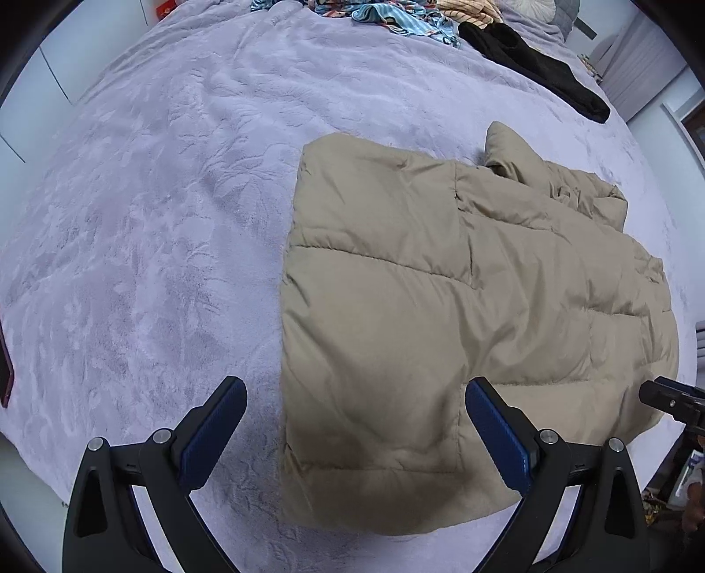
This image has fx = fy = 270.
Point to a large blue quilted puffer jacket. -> I can't see the large blue quilted puffer jacket here.
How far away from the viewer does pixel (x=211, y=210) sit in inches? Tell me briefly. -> Pixel (x=211, y=210) lies at roughly 8.2 inches from the camera.
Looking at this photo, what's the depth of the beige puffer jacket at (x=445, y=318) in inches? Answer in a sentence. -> The z-distance from the camera to the beige puffer jacket at (x=445, y=318) is 5.7 inches.
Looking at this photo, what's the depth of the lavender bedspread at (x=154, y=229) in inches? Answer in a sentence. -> Judging by eye, the lavender bedspread at (x=154, y=229) is 7.8 inches from the camera.
